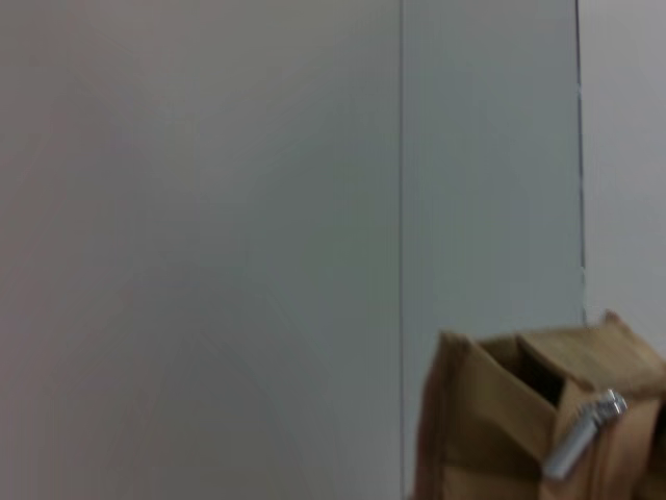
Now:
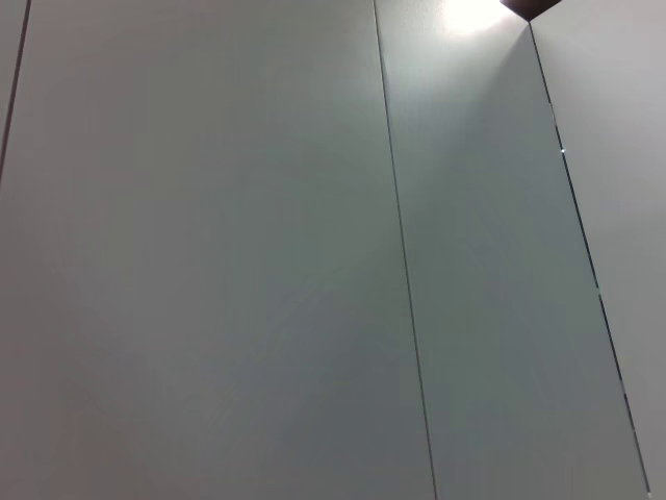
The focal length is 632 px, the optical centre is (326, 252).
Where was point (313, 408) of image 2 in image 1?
[302, 144]
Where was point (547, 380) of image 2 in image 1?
[512, 145]
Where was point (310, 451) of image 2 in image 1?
[297, 181]
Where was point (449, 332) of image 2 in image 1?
[430, 90]
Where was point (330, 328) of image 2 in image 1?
[321, 71]
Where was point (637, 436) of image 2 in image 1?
[580, 204]
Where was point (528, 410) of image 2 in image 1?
[490, 170]
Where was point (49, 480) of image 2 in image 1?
[70, 175]
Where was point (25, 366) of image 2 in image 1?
[39, 68]
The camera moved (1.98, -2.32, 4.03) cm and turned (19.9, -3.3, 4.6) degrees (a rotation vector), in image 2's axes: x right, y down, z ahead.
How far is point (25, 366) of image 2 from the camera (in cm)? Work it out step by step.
In image 1: (39, 68)
Lens distortion: small
With the camera's turn undone = (39, 68) rotated by (-19.9, 3.3, -4.6) degrees = (86, 315)
Shift in x = 86 - 25 = 61 px
Pixels from centre = 86 - 326 = -240 px
Depth = (focal length · move right - pixels from centre · move ahead) / shift = (632 · 1.98 - (-240) · 4.03) / 61 = (1251.36 - (-967.2)) / 61 = 2218.56 / 61 = 36.4 cm
